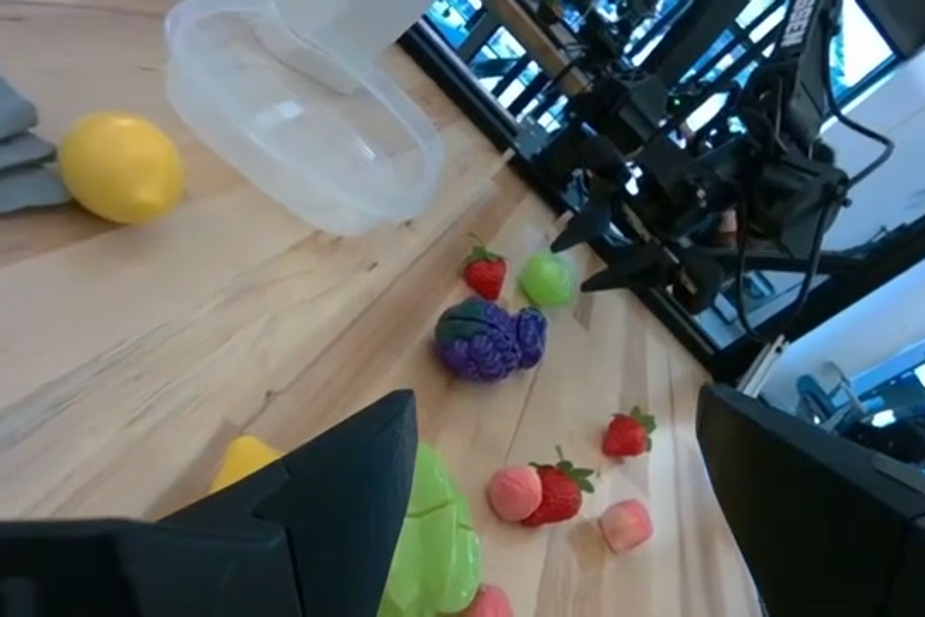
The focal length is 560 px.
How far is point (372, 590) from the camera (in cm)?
8.2
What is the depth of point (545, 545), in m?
0.31
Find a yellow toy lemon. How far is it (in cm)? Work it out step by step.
Position in the image: (119, 161)
Endpoints: (120, 113), (120, 221)
Span in pixels = 221 - 113 = 108 px
True span ≈ 4.3 cm
Depth = focal length * true span / span in pixels = 560 * 4.3 / 108 = 22.3 cm
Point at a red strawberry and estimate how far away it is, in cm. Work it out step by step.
Position in the image: (626, 443)
Endpoints: (608, 427), (649, 437)
Span in pixels = sqrt((649 - 608)^2 + (437 - 427)^2) = 42 px
True span ≈ 3.3 cm
Depth = focal length * true span / span in pixels = 560 * 3.3 / 42 = 44.0 cm
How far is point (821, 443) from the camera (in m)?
0.08
